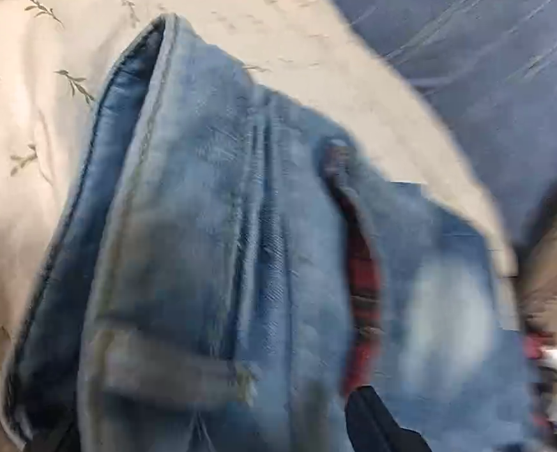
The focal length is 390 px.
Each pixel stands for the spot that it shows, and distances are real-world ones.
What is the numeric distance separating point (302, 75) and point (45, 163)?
9.23 inches

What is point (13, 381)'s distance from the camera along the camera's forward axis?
0.094 meters

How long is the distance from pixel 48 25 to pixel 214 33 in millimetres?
122

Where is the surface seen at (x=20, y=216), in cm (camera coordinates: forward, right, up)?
(11.6, -8.9, 0.6)

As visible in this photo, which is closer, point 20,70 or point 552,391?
point 20,70

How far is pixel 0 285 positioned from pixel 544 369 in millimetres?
867

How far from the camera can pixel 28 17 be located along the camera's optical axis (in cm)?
14.5

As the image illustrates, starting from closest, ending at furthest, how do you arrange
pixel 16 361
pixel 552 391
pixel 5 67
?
pixel 16 361
pixel 5 67
pixel 552 391

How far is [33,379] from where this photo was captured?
9.8 cm

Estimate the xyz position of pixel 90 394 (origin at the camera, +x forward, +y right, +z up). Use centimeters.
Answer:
(7.6, -4.3, -3.8)

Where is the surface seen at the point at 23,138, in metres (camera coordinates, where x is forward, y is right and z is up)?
(0.126, -0.096, 0.038)

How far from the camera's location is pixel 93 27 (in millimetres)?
174

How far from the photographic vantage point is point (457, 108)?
51.0cm

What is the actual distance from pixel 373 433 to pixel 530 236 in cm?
75.1

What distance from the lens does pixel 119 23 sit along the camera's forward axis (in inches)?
7.42

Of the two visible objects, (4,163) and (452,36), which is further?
(452,36)

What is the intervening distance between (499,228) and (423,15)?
38.9 cm

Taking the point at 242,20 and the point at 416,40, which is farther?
the point at 416,40

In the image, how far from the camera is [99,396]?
7.8cm

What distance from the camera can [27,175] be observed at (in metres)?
0.123

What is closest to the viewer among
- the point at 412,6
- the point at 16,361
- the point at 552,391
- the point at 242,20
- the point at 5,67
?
the point at 16,361

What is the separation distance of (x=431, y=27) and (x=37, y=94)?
18.63 inches

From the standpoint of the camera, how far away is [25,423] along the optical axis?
0.093 m
